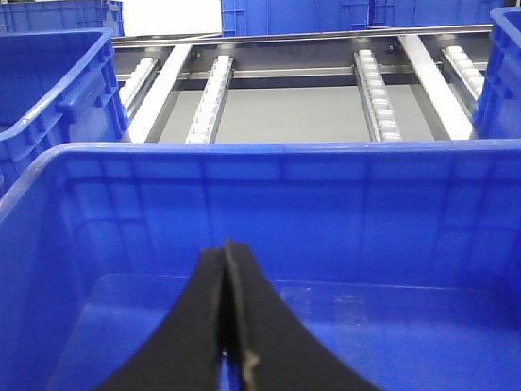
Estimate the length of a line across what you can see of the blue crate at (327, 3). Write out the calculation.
Physical size ≈ 37.8 cm
Opposite edges: (222, 10), (368, 0)
Size in pixels = √((368 − 222)² + (10 − 0)²) = 146 px
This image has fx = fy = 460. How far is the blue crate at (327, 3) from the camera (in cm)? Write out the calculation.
Depth = focal length × physical size / size in pixels = 460 × 37.8 / 146 = 119.1 cm
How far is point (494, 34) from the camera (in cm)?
57.2
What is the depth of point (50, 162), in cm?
39.6
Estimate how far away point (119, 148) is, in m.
0.397
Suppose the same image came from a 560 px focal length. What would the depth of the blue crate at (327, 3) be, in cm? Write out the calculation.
Depth = focal length × physical size / size in pixels = 560 × 37.8 / 146 = 145.0 cm
